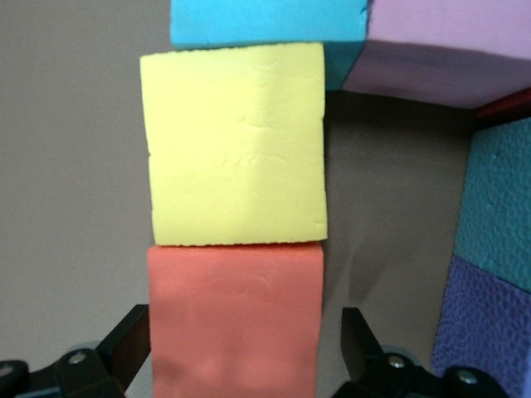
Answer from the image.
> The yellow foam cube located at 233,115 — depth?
The depth is 10.2 centimetres.
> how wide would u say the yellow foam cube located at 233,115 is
I'd say 5.6 centimetres.
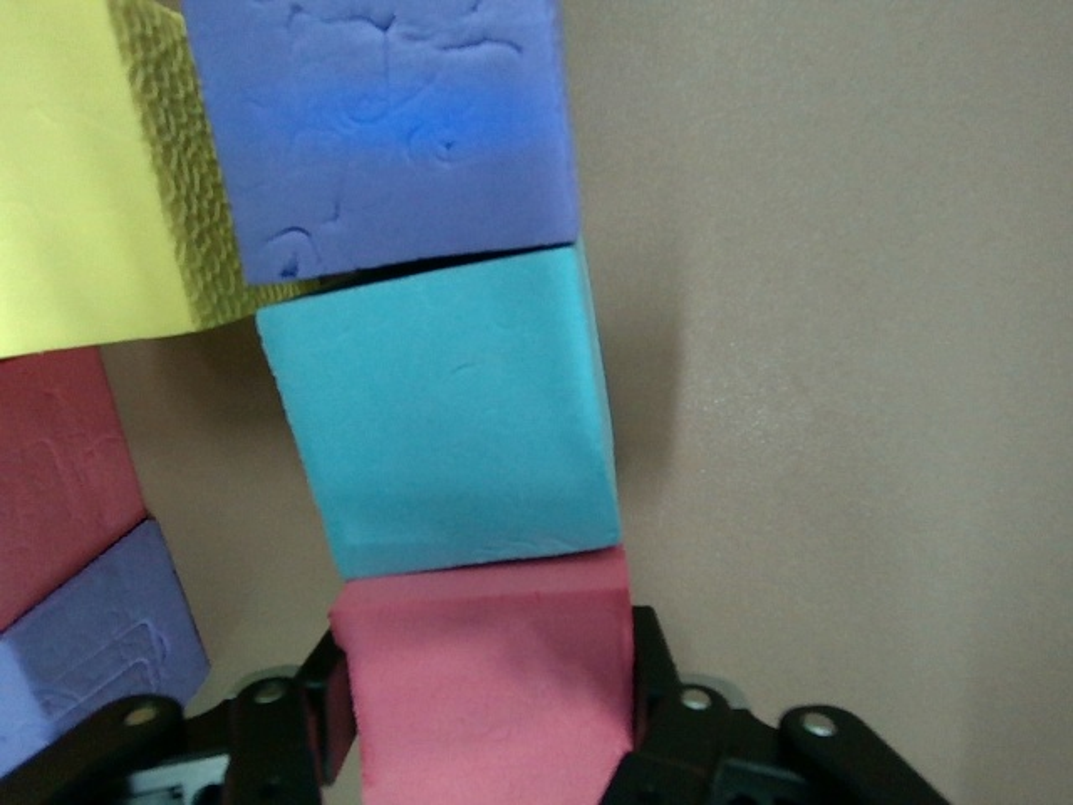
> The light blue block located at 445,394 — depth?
The depth is 12.1 centimetres.
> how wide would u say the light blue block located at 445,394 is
I'd say 6.0 centimetres.
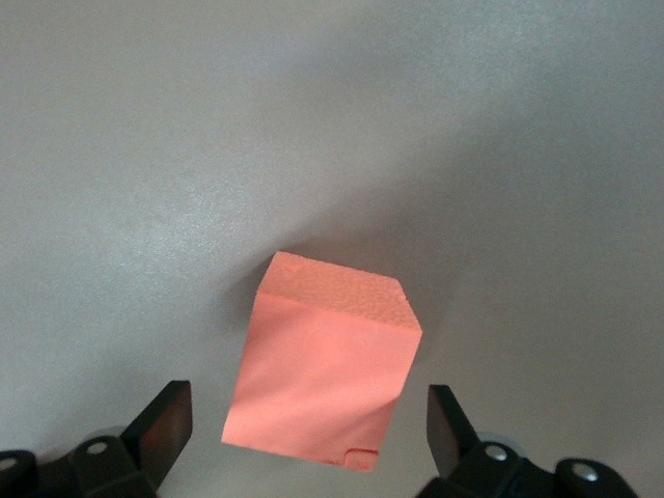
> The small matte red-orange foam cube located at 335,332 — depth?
The depth is 14.0 centimetres.
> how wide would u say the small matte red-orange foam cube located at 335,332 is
I'd say 5.8 centimetres.
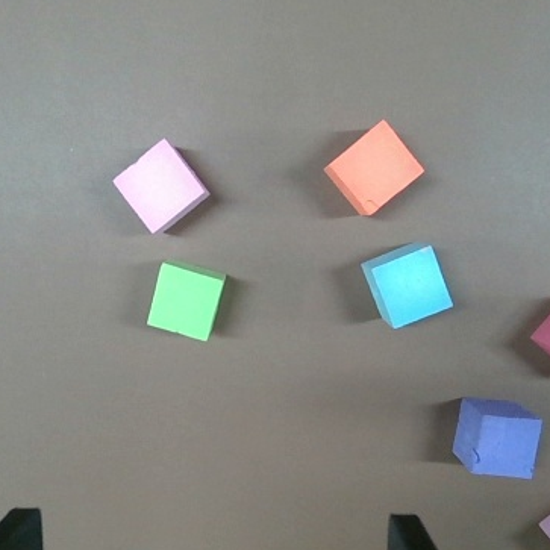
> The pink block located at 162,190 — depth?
The depth is 54.0 centimetres.
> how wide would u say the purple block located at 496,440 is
I'd say 7.7 centimetres.
